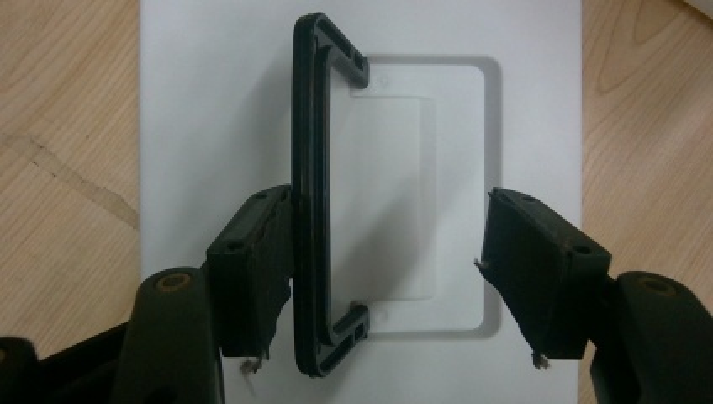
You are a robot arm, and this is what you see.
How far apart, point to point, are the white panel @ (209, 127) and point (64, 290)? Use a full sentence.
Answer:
Going straight from the white panel @ (209, 127) to point (64, 290) covers 108 millimetres.
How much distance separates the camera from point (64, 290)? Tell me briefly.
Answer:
The photo places point (64, 290) at a depth of 171 millimetres.
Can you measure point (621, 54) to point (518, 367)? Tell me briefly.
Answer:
Going straight from point (621, 54) to point (518, 367) covers 150 millimetres.
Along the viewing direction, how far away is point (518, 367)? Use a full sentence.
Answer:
Seen from the camera, point (518, 367) lies at a depth of 150 millimetres.
